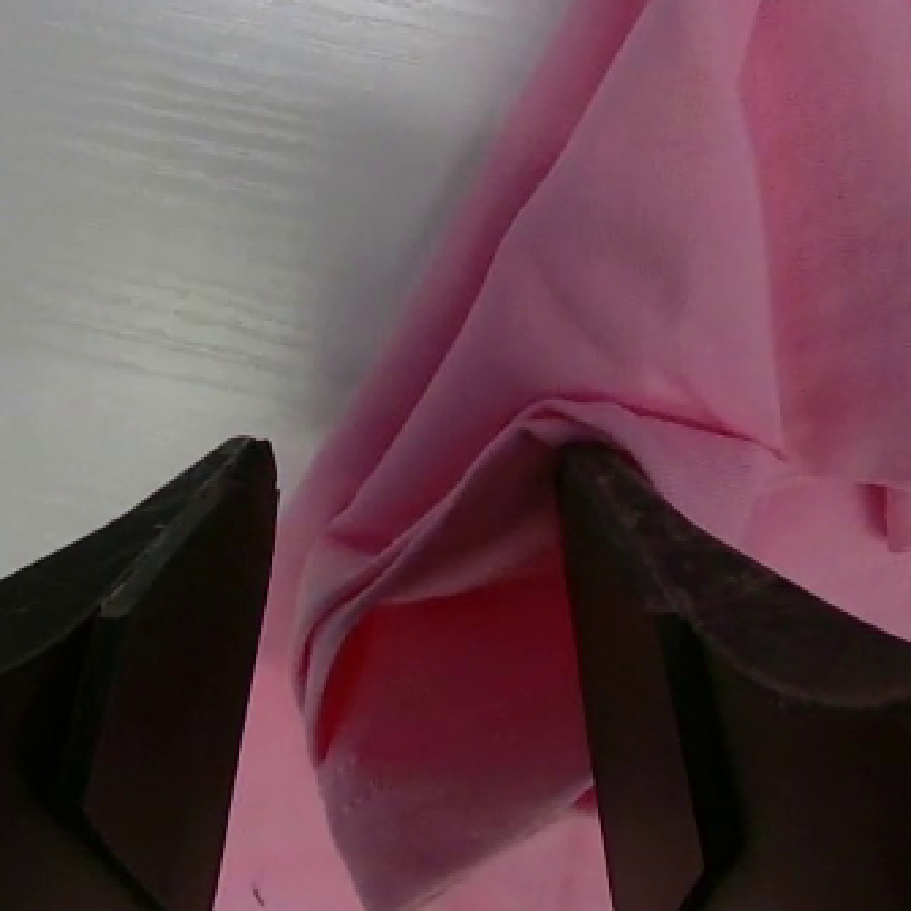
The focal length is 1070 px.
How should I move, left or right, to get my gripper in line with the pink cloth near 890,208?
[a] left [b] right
b
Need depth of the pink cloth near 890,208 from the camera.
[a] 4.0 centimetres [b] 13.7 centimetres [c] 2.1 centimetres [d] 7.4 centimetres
b
